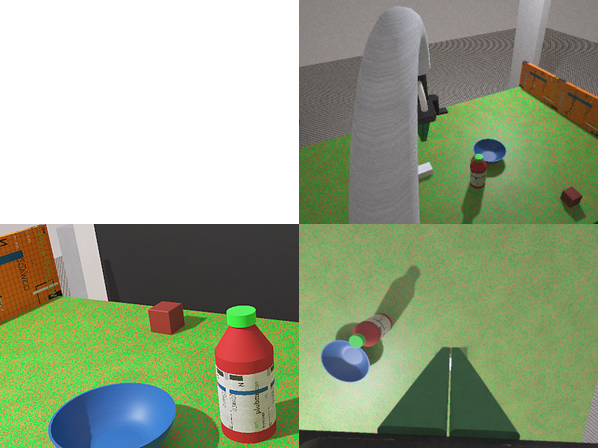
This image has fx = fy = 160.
**Question:** what depth is the bottle at pixel [370, 330] at
Report lengths in centimetres. Number only.
**Answer:** 39

**Question:** Is the camera more than 98 centimetres away from the bowl at pixel [345, 361]? (Y/N)
**Answer:** N

**Question:** Is it pixel [339, 413] or pixel [531, 299] that's farther from the camera?
**Answer:** pixel [339, 413]

**Question:** What's the 3D distance pixel [336, 381] to the bottle at pixel [370, 330], in centimetres? Number only.
**Answer:** 33

